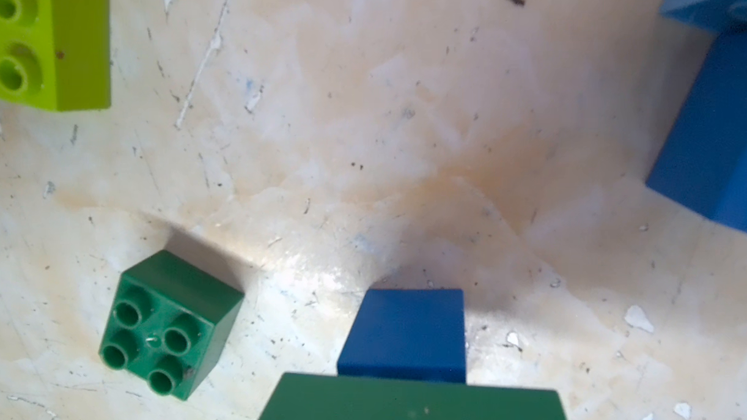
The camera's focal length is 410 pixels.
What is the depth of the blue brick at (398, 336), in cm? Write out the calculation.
Real size ~ 3.1 cm
Endpoints: (348, 336), (464, 336)
Size in the image = 464 - 348 = 116 px
Depth = focal length * real size / size in the image = 410 * 3.1 / 116 = 11.0 cm
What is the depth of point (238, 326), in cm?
14.6
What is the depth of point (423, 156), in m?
0.12
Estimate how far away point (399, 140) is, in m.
0.12
